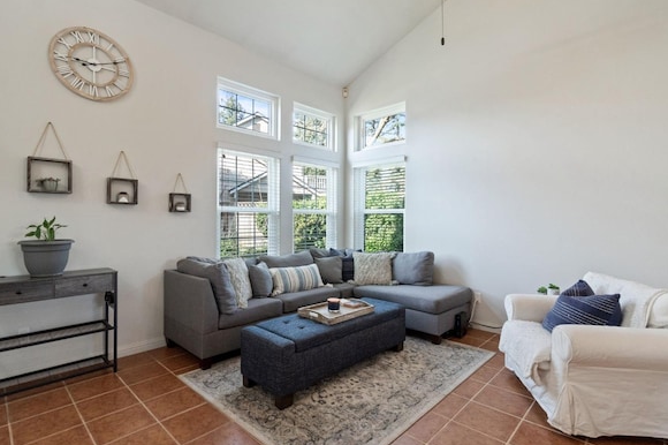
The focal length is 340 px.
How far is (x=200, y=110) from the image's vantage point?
358 centimetres

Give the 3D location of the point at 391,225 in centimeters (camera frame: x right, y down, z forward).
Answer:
(82, 4, 492)

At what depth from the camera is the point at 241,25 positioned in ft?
12.0

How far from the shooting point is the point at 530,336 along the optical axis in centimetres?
249

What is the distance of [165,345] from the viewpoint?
10.9 feet

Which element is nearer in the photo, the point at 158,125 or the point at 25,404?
the point at 25,404

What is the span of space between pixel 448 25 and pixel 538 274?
10.1 ft

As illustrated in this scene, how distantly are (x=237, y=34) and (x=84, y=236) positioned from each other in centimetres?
262

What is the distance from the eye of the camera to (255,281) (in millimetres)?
3448

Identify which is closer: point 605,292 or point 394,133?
point 605,292

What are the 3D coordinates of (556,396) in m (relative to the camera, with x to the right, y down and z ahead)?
(1.35, 1.06, 2.11)

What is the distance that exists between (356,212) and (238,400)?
133 inches

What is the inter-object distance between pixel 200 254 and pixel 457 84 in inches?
141

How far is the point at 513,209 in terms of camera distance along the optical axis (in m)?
3.74

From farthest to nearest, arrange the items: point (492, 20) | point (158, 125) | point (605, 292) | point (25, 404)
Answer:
point (492, 20) → point (158, 125) → point (605, 292) → point (25, 404)

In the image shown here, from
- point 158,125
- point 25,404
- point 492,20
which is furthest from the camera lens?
point 492,20

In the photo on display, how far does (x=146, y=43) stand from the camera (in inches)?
125

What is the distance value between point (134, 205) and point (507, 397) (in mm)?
3494

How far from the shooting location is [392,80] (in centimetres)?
475

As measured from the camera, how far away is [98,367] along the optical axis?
9.10ft

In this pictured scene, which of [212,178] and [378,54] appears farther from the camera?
[378,54]

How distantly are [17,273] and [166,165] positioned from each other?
4.83 ft

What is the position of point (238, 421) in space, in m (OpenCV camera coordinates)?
(-0.60, 1.26, 2.12)
